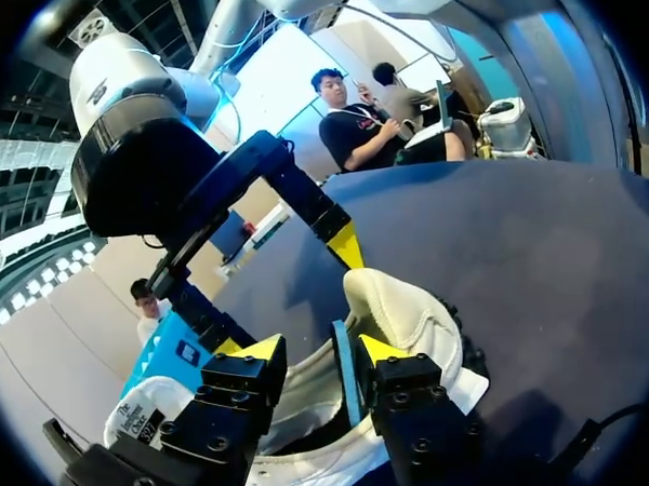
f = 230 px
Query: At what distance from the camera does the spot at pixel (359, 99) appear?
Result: Close to 1310 mm.
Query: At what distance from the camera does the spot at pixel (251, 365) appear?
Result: Close to 78 mm.
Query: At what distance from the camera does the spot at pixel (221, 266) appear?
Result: Close to 1705 mm.
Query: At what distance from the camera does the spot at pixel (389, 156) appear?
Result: Close to 1184 mm.
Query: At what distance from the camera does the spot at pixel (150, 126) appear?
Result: Close to 63 mm.
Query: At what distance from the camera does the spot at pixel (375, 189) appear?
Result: Close to 526 mm.
